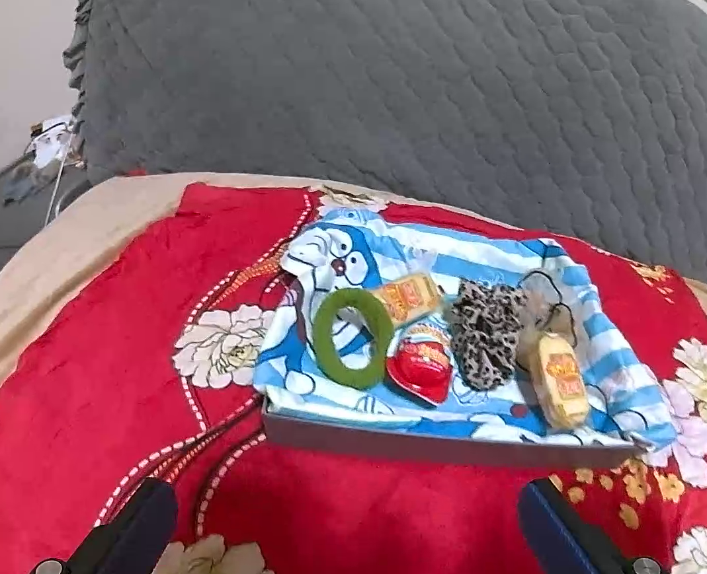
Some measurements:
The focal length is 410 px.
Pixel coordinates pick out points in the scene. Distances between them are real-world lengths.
the point at (x=479, y=181) to the point at (x=559, y=444) dist: 0.488 m.
farthest of the point at (x=624, y=485) and the point at (x=378, y=563): The point at (x=624, y=485).
the point at (x=568, y=477) camera distance: 0.265 m.
depth reading for the point at (x=431, y=360): 0.296 m.
